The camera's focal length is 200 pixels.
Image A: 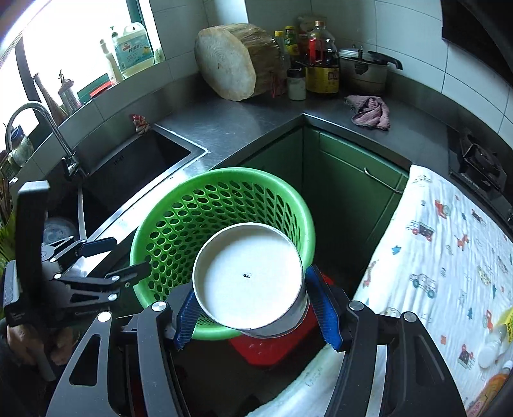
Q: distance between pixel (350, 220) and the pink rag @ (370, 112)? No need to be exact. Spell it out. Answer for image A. Thirty-seven centimetres.
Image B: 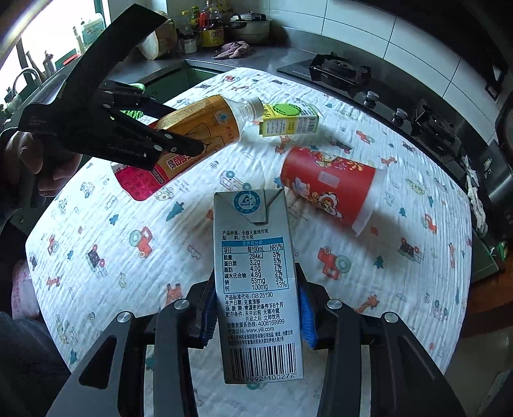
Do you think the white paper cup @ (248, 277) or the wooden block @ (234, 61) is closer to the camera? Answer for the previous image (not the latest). The white paper cup.
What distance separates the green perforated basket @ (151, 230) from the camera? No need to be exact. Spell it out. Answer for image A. Thirty centimetres.
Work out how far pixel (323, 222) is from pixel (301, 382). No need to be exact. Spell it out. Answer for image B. Twenty centimetres.
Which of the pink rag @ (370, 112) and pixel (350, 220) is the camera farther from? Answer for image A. Pixel (350, 220).
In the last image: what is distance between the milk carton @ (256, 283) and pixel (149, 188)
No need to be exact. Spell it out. Sixteen centimetres.
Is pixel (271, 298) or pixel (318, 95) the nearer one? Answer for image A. Pixel (271, 298).
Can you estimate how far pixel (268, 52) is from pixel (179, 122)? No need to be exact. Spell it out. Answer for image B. Eighty-two centimetres.
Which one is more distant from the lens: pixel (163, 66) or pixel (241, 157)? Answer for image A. Pixel (163, 66).
